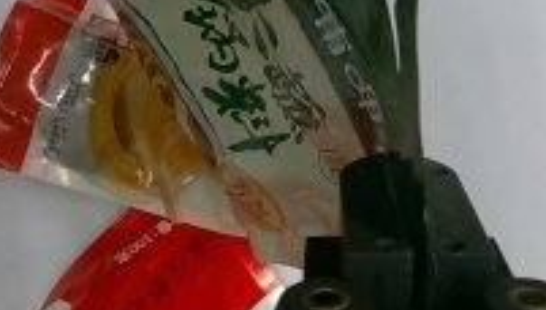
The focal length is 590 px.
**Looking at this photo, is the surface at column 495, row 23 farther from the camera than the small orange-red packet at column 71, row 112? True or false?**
true

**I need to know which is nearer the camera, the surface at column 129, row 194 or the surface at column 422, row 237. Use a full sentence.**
Measured from the camera, the closer of the surface at column 129, row 194 and the surface at column 422, row 237 is the surface at column 422, row 237.

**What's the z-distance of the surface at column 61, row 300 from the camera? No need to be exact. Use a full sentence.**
The camera's distance to the surface at column 61, row 300 comes out to 23 centimeters.

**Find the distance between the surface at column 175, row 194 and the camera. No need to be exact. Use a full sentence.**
Measured from the camera, the surface at column 175, row 194 is 24 centimeters away.

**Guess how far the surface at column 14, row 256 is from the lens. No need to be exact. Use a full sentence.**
From the viewpoint of this photo, the surface at column 14, row 256 is 24 centimeters away.

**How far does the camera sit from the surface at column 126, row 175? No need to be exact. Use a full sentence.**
The camera sees the surface at column 126, row 175 at a depth of 24 centimeters.

